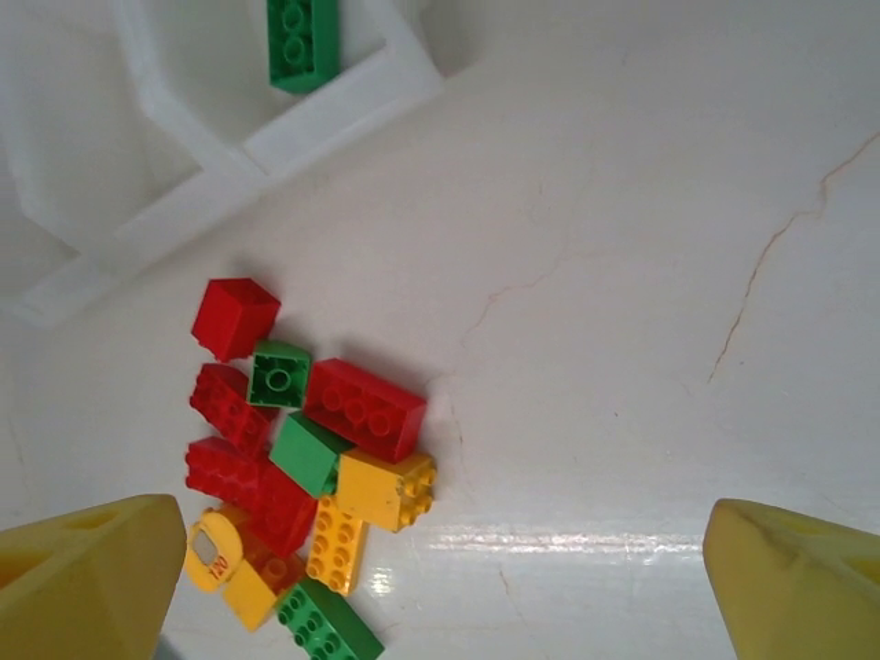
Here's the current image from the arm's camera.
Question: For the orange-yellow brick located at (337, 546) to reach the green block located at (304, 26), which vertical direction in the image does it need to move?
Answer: Up

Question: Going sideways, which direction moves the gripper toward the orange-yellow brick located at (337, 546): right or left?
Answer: Left

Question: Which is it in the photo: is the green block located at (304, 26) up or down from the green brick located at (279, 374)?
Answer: Up

